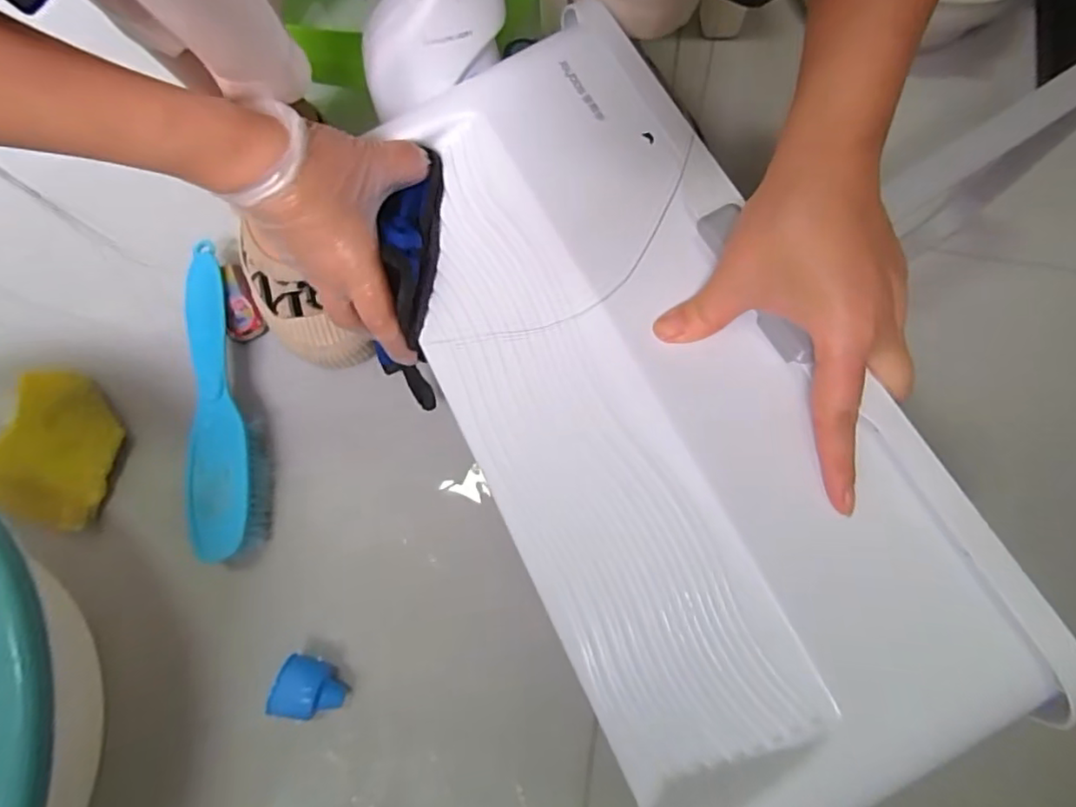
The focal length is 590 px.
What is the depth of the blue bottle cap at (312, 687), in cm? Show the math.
Edges: (269, 688), (349, 688)
True size across the view ≈ 4.9 cm
Apparent size = 349 - 269 = 80 px
Distance from the camera = focal length × true size / apparent size = 590 × 4.9 / 80 = 36.1 cm
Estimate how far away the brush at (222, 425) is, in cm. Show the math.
Edges: (209, 242), (209, 564)
True size across the view ≈ 22.9 cm
Apparent size = 564 - 242 = 322 px
Distance from the camera = focal length × true size / apparent size = 590 × 22.9 / 322 = 42.0 cm
